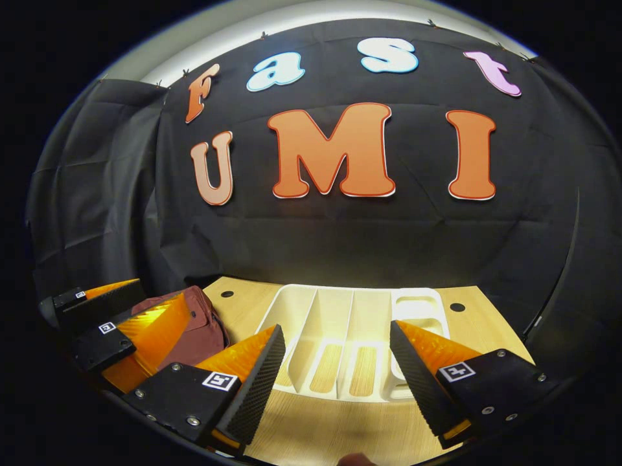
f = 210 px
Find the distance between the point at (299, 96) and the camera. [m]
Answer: 0.588 metres from the camera.
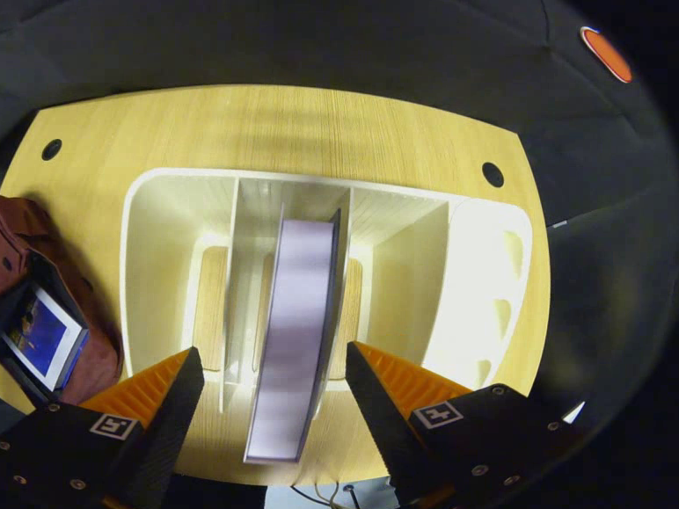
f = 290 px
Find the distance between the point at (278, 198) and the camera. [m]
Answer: 0.227 metres from the camera.
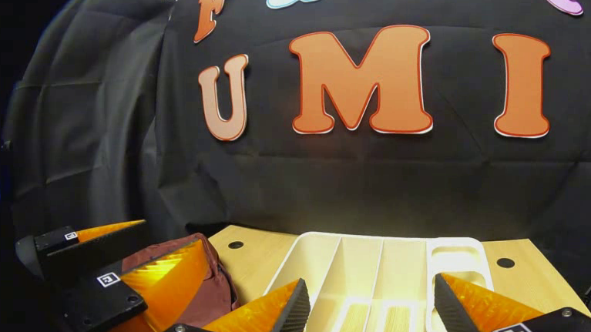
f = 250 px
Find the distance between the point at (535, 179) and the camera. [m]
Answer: 0.454 metres from the camera.
